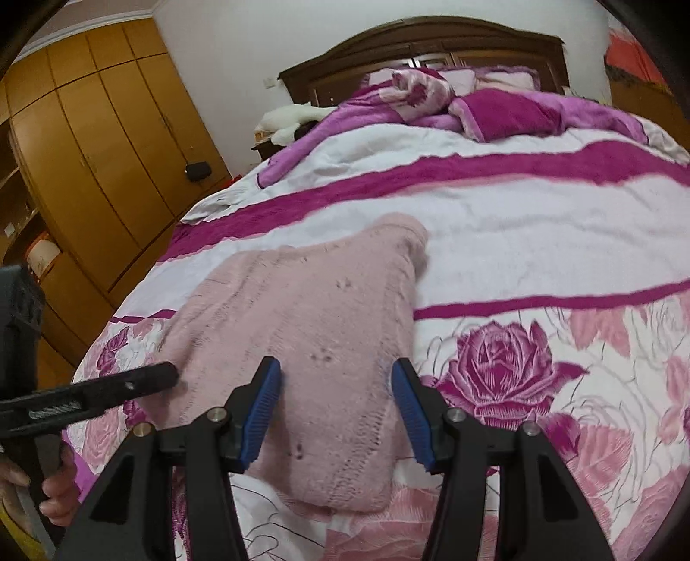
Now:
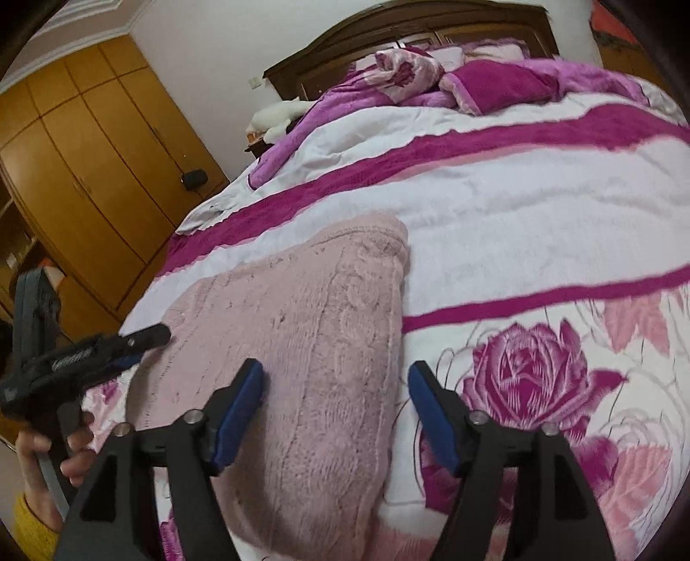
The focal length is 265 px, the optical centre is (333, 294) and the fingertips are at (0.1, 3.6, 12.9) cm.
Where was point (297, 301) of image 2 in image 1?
[311, 298]
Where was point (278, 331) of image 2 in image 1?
[294, 324]
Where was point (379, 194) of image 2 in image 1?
[385, 206]
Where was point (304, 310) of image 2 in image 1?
[318, 306]
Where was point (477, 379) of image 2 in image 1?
[460, 362]
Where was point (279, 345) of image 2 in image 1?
[296, 337]
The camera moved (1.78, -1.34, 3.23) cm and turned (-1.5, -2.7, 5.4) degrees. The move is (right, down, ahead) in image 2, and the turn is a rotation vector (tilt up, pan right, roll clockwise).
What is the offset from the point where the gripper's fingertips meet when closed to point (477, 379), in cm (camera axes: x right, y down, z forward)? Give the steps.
Match in image 1: (460, 362)
Lens distortion: too large to triangulate
Depth by eye ≈ 12.0 cm
Right of the camera ≈ 7.6 cm
Down from the camera ≈ 4.5 cm
From the fingertips = (right, down, depth) − fingertips = (7.6, 4.5, 12.0) − (0.1, 3.6, 12.9) = (7.5, 0.9, -0.9) cm
If I closed now, would that point be between the fingertips? no
